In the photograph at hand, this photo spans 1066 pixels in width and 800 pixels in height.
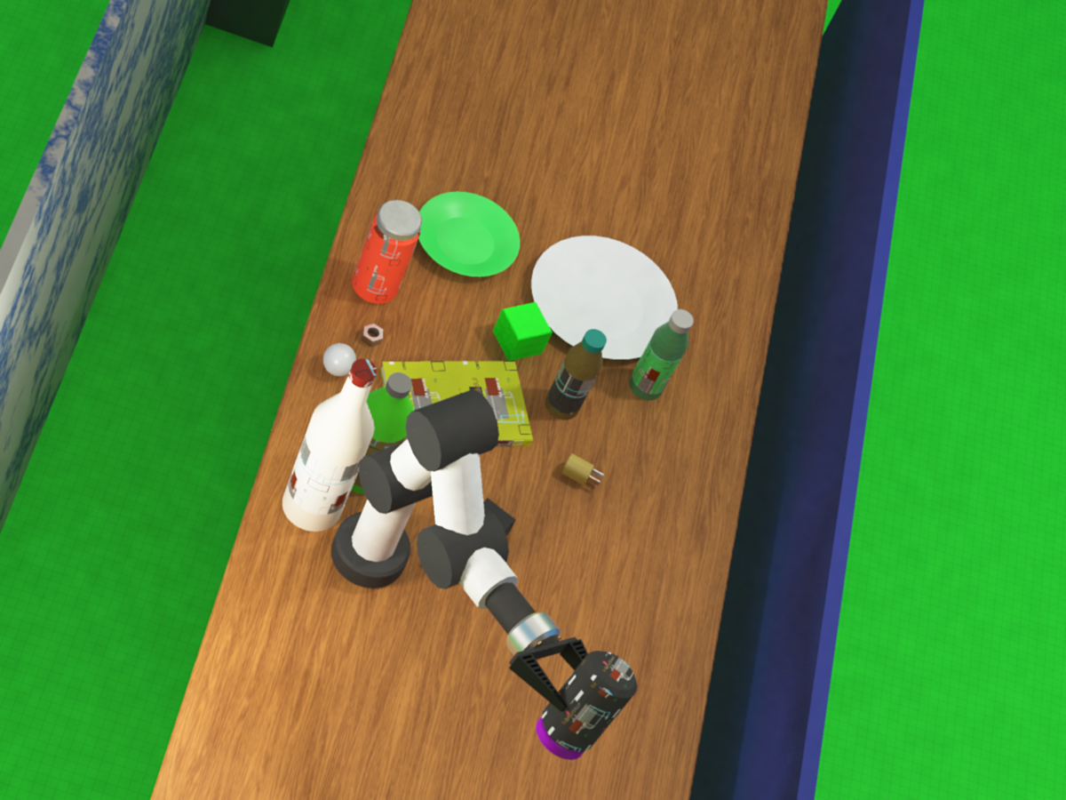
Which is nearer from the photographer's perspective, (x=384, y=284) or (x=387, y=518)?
(x=387, y=518)

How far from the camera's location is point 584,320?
339.6 centimetres

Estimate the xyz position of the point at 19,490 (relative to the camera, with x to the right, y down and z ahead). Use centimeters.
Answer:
(-79.5, 14.0, 382.7)

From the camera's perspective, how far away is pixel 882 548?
13.873ft

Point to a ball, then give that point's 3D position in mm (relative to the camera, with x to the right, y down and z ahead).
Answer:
(338,359), at (-251, -52, 3200)

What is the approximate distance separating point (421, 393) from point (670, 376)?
341 mm

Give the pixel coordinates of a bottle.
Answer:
(331, 453)

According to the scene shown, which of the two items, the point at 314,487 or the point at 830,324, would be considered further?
the point at 830,324

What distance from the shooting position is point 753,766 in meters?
3.017

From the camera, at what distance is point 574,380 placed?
3.224 meters

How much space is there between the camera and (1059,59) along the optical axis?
16.648 ft

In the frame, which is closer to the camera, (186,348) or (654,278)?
(654,278)

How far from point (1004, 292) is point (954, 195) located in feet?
0.772

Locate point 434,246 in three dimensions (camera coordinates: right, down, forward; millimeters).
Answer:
(-135, -210, 3390)

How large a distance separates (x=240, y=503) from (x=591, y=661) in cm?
133.7

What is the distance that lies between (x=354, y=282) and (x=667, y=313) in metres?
0.444

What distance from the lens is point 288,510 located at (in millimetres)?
3079

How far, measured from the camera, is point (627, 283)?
11.336 feet

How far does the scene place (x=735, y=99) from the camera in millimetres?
3727
